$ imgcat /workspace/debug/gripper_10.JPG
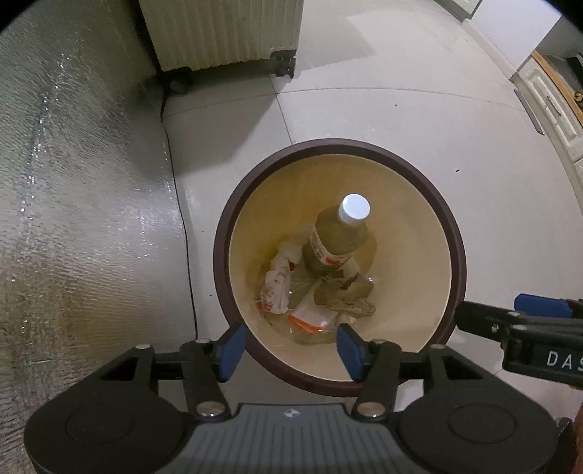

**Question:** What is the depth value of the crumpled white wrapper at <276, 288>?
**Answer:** That's 0.440 m.

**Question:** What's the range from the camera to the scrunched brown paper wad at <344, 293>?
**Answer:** It's about 0.437 m away.

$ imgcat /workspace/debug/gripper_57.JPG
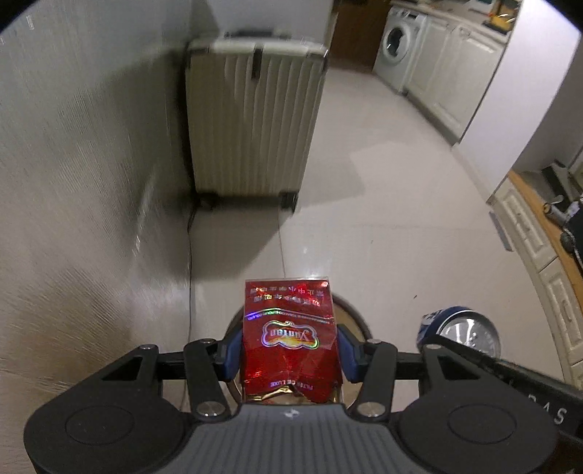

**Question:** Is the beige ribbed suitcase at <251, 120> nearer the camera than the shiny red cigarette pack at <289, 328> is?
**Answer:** no

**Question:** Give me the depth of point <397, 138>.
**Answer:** The camera is 1.360 m from point <397, 138>.

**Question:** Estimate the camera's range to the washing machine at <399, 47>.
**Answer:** Depth: 1.629 m.

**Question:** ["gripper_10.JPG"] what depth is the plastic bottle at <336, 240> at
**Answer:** 0.319 m or so.

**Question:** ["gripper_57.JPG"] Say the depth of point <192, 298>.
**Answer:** About 0.696 m.

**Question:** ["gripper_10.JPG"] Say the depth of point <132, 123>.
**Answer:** It's 0.327 m away.

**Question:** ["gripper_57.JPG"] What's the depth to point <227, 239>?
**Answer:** 0.815 m or so.

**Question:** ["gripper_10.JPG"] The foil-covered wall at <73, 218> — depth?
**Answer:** The camera is 0.176 m from the foil-covered wall at <73, 218>.

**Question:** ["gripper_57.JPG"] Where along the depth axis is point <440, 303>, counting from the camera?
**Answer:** Approximately 0.796 m.

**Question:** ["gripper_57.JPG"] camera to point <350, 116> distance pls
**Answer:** 1.416 m, roughly.

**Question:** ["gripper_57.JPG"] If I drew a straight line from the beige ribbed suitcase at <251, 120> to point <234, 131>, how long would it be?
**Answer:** About 0.056 m.

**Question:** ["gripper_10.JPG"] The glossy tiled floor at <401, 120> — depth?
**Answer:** The depth is 0.591 m.

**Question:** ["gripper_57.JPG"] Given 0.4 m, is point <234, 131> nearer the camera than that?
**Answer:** no

